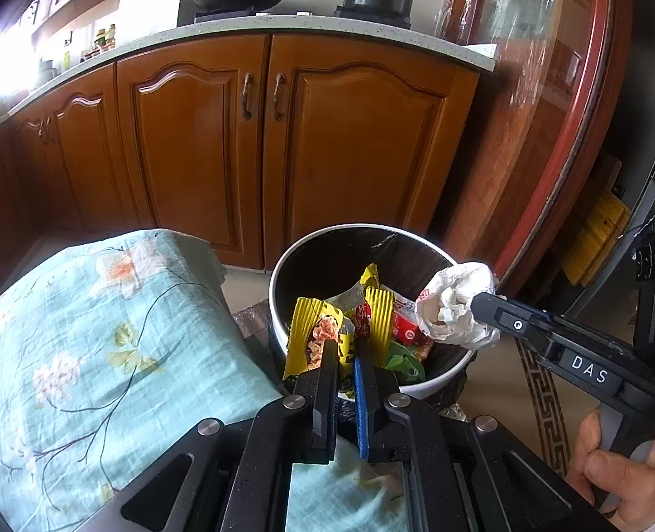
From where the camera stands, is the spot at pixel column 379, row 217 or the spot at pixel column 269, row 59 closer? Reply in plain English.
In this photo, of the spot at pixel column 379, row 217 and the spot at pixel column 269, row 59, the one closer to the camera is the spot at pixel column 269, row 59.

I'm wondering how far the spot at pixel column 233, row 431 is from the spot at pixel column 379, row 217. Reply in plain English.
Going straight from the spot at pixel column 379, row 217 to the spot at pixel column 233, row 431 covers 67.8 cm.

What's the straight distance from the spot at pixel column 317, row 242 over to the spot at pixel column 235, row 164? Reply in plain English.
Measured point to point, the spot at pixel column 317, row 242 and the spot at pixel column 235, row 164 are 46.6 cm apart.

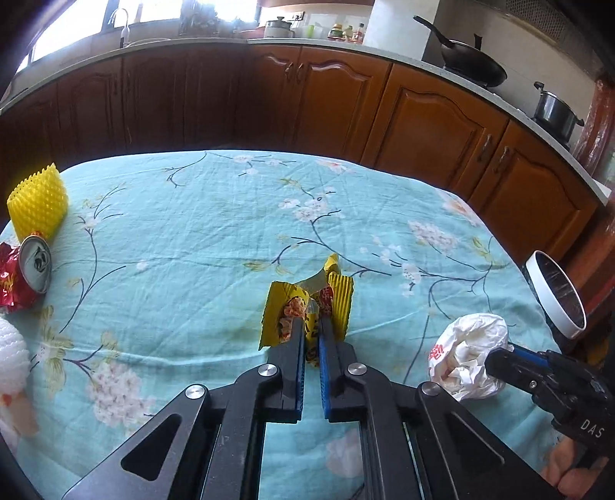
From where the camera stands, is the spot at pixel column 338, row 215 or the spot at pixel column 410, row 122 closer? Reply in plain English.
In this photo, of the spot at pixel column 338, row 215 and the spot at pixel column 410, row 122, the one closer to the camera is the spot at pixel column 338, row 215.

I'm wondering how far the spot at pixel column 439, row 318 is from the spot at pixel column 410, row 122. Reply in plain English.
Going straight from the spot at pixel column 410, row 122 to the spot at pixel column 439, row 318 covers 79.3 cm.

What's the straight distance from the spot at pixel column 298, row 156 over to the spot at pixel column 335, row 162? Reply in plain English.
Measured point to point, the spot at pixel column 298, row 156 and the spot at pixel column 335, row 162 are 6.1 cm apart.

